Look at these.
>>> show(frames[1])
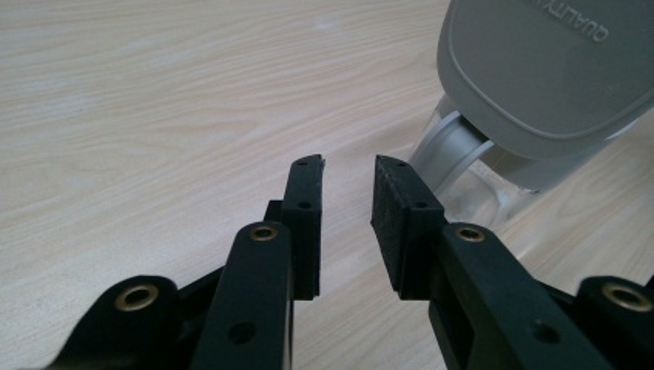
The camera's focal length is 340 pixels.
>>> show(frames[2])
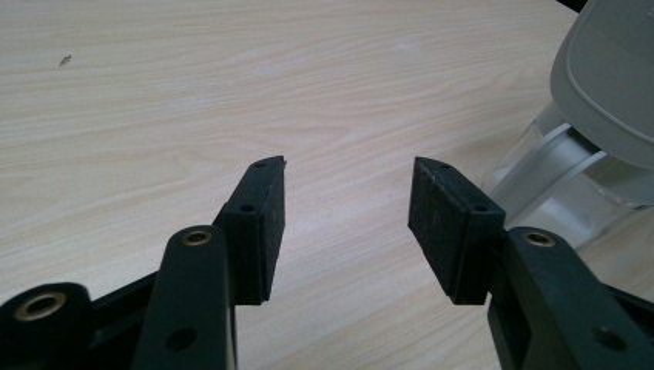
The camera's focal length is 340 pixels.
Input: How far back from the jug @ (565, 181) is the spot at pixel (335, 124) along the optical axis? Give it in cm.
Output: Along the depth axis, the spot at pixel (335, 124) lies beyond the jug @ (565, 181) by 11.5 cm.
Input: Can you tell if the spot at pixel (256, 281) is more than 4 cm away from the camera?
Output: Yep
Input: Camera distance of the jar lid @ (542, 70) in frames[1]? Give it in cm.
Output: The jar lid @ (542, 70) in frames[1] lies at roughly 11.3 cm from the camera.
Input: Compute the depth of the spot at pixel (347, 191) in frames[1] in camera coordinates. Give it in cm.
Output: The distance between the lens and the spot at pixel (347, 191) in frames[1] is 22.6 cm.
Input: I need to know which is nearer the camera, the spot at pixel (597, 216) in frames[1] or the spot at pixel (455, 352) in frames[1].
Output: Between the spot at pixel (597, 216) in frames[1] and the spot at pixel (455, 352) in frames[1], the one that comes first in depth is the spot at pixel (455, 352) in frames[1].
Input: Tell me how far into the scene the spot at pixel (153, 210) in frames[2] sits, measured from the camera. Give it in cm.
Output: The scene depth at the spot at pixel (153, 210) in frames[2] is 19.8 cm.
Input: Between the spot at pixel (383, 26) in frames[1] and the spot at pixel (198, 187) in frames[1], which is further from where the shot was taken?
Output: Between the spot at pixel (198, 187) in frames[1] and the spot at pixel (383, 26) in frames[1], the more distant from the lens is the spot at pixel (383, 26) in frames[1].
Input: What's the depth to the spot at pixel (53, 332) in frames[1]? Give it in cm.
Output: The estimated depth of the spot at pixel (53, 332) in frames[1] from the camera is 14.8 cm.
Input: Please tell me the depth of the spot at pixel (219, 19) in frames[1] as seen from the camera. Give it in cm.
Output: The camera is separated from the spot at pixel (219, 19) in frames[1] by 31.8 cm.
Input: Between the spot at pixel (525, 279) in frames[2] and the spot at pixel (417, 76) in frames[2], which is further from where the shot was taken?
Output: Of the spot at pixel (417, 76) in frames[2] and the spot at pixel (525, 279) in frames[2], the one with the larger depth is the spot at pixel (417, 76) in frames[2].
